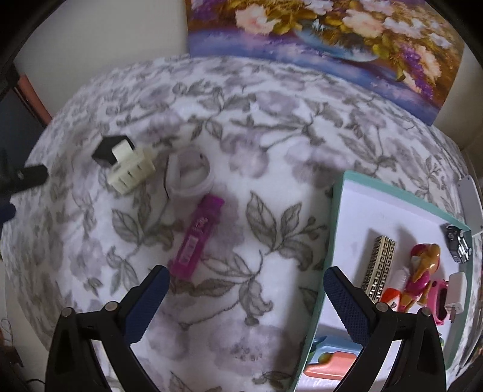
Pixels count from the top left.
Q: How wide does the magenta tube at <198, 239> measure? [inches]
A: 0.8 in, roughly.
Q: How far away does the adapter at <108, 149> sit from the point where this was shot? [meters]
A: The depth is 0.175 m.
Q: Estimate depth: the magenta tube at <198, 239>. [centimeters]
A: The magenta tube at <198, 239> sits about 15.5 cm away.
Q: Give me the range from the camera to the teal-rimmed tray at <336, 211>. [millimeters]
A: I'd estimate 146 mm.
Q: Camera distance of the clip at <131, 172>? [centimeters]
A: Approximately 16.7 cm.
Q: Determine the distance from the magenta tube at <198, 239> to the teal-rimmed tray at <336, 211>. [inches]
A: Straight line: 4.8 in.
